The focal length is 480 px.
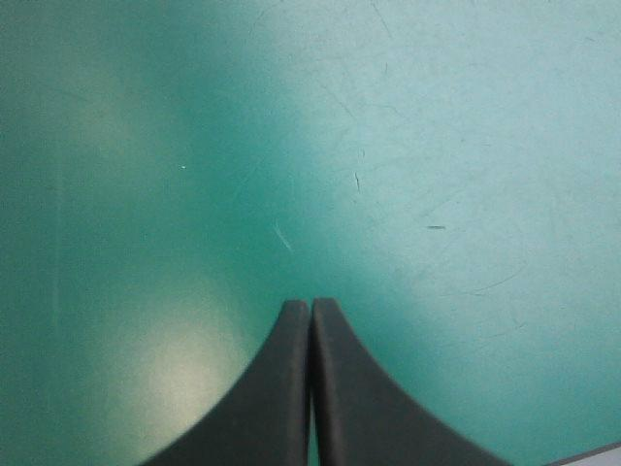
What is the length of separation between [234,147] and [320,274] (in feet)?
0.297

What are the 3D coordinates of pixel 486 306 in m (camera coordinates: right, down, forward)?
(0.094, 0.051, 0.254)

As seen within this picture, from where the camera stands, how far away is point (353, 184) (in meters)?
0.272

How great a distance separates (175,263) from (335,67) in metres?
0.148

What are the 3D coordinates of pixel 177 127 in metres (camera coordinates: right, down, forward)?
(-0.078, -0.049, 0.290)

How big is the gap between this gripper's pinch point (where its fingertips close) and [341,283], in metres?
0.145

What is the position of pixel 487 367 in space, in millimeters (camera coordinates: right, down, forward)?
(93, 81, 249)

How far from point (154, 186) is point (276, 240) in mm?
80

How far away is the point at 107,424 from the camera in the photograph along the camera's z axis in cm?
26.8

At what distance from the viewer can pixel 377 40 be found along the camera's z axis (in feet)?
0.928

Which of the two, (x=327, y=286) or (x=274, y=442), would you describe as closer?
(x=274, y=442)

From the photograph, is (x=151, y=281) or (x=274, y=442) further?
(x=151, y=281)

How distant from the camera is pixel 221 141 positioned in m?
0.285

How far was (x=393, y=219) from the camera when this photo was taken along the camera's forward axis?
0.266 meters

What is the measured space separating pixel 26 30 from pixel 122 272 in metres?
0.173

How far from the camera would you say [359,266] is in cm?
26.4

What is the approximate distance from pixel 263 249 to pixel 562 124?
0.178 m

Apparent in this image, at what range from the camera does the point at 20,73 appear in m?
0.310

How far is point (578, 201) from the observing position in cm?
25.6

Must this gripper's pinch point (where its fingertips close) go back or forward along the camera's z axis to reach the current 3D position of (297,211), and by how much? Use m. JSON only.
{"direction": "forward", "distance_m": 0.153}

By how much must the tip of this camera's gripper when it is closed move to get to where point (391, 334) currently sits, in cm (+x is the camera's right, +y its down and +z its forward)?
(4.4, 3.5, 13.7)

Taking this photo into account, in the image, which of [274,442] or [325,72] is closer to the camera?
[274,442]

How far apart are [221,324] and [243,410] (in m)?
0.203

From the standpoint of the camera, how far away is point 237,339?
26.6 cm

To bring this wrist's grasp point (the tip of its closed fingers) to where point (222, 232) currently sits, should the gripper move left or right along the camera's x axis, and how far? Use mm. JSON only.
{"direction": "left", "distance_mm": 50}
